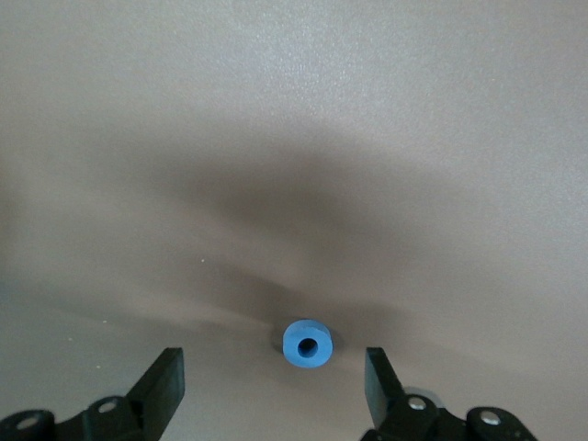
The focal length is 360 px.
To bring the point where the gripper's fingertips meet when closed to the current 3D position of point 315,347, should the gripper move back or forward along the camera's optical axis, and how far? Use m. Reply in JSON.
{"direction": "forward", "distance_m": 0.021}

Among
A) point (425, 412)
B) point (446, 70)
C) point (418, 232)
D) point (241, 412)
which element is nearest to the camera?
point (425, 412)

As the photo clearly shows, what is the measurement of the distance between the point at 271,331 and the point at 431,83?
13.9 cm

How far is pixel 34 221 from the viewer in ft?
0.545

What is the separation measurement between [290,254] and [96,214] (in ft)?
0.306

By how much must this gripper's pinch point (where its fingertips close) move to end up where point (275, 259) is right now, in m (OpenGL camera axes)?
(0.000, 0.045, -0.009)

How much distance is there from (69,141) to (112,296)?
0.251 feet

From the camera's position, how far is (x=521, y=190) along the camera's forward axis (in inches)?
6.45

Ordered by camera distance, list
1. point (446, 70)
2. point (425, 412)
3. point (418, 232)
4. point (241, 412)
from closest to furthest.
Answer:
point (425, 412) → point (446, 70) → point (418, 232) → point (241, 412)

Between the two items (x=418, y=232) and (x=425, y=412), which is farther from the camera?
(x=418, y=232)

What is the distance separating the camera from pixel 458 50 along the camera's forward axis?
5.76 inches

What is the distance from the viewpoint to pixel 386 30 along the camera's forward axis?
0.144m

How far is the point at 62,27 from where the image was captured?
14.2 cm

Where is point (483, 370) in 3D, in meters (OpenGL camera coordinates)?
(0.102, -0.080, -0.193)

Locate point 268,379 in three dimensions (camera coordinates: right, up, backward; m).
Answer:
(-0.015, -0.085, -0.194)

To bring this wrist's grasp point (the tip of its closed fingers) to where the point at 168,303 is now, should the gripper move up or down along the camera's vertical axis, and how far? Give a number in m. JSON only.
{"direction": "up", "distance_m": 0.022}

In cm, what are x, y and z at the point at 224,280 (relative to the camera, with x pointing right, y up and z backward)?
(-3.6, -2.8, -17.6)

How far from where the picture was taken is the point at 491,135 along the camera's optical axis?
15.6 cm

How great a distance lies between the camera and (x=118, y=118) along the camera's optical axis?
0.153 meters

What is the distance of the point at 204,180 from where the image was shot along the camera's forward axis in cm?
16.1

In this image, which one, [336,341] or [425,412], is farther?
[336,341]

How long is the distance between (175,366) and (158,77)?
0.119m

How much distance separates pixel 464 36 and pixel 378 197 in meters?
0.074

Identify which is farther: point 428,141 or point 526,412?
point 526,412

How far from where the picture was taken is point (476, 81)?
0.491ft

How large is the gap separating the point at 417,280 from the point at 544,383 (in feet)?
0.329

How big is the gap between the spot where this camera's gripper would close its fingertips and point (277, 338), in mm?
22
